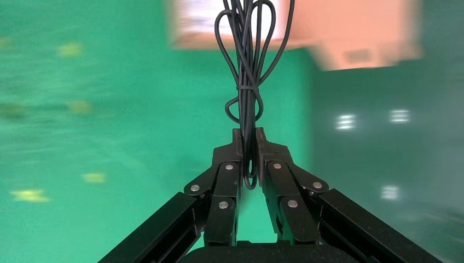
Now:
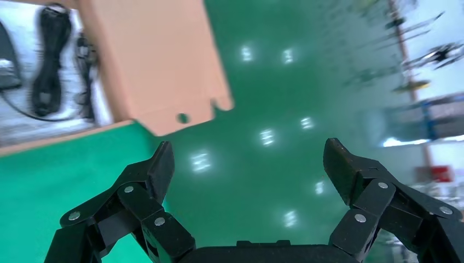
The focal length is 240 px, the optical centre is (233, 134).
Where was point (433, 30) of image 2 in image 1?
out of view
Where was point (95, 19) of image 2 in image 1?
out of view
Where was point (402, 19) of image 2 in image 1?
out of view
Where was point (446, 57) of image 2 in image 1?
out of view
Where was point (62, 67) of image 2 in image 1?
out of view
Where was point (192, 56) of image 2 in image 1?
out of view
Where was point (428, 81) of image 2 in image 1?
out of view
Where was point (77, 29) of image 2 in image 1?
out of view
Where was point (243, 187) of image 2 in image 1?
[378, 164]
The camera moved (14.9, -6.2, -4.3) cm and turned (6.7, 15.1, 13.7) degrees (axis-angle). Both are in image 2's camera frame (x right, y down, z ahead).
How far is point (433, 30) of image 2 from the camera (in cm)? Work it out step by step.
Match in image 1: out of view, so can't triangulate
Estimated depth ≈ 331.8 cm
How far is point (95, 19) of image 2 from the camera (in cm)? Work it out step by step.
Match in image 1: out of view, so can't triangulate
Estimated depth ≈ 40.2 cm
